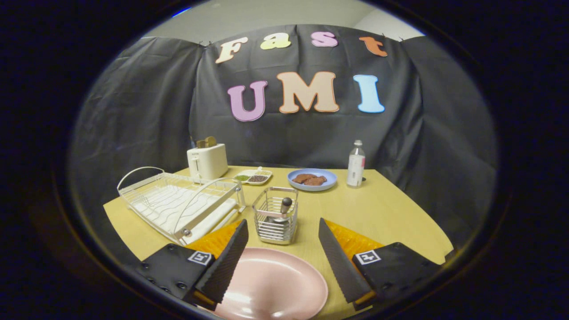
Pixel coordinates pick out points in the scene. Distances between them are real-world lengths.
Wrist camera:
How far is the spot at pixel (364, 101) to the spot at pixel (359, 120)?
about 5.6 inches

The spot at pixel (254, 145) and the spot at pixel (364, 101): which of them is farther from the lens?
the spot at pixel (254, 145)

Would you say the spot at pixel (342, 138) or the spot at pixel (236, 139) is farther from the camera?
the spot at pixel (236, 139)

Compute the depth of the spot at pixel (372, 227) in camera coordinates.
about 11.5 inches

which is deeper the spot at pixel (220, 81) or the spot at pixel (359, 120)
the spot at pixel (220, 81)

How far is the spot at pixel (254, 145) to the spot at pixel (372, 227)?
about 32.1 inches

I need the actual distance from the spot at pixel (220, 81) to the spot at pixel (236, 139), not the on-screen one.
about 22.1 inches

